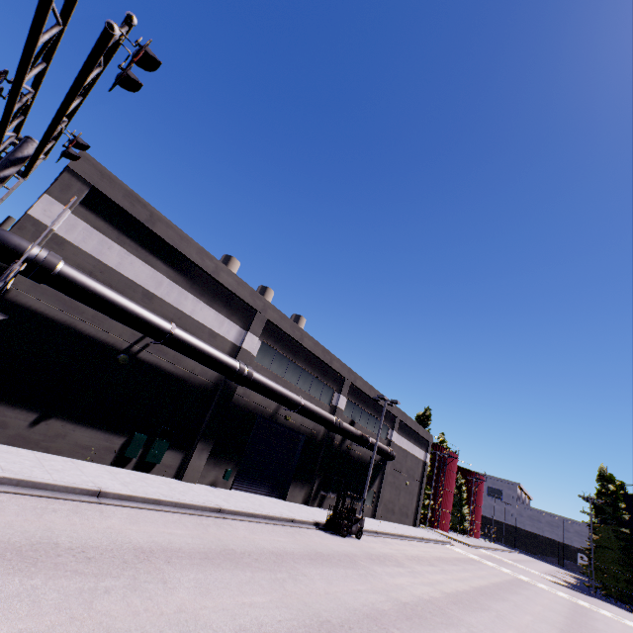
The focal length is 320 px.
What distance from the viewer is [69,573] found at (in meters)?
5.75

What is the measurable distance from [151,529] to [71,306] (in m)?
9.07

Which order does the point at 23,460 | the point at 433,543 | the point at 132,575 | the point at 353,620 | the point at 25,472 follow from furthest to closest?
1. the point at 433,543
2. the point at 23,460
3. the point at 25,472
4. the point at 353,620
5. the point at 132,575

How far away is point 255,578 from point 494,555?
48508mm

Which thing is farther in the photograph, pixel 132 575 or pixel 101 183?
pixel 101 183

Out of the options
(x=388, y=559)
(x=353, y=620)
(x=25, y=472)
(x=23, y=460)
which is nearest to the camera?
(x=353, y=620)

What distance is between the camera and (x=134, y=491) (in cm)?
1124

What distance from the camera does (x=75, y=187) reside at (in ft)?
41.8

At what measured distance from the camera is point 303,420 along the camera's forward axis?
23.1 meters

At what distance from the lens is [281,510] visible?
17547mm

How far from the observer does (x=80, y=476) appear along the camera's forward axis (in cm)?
1073

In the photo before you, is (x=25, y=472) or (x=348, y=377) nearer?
(x=25, y=472)

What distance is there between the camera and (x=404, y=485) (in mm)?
35812

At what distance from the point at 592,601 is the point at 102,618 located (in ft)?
146

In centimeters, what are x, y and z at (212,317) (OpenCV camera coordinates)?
(-580, 8, 1759)

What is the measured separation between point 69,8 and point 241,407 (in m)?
17.3

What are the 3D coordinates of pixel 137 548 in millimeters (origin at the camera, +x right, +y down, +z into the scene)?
(-4321, 5613, 7660)

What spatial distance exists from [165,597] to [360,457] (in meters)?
25.1

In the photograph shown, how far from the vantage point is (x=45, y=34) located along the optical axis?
594cm

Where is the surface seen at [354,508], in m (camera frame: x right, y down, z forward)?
(2.34, 11.81, 19.44)

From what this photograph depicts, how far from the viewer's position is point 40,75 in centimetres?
737

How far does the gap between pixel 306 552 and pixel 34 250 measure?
14.8 metres

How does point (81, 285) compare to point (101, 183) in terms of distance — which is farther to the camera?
point (101, 183)
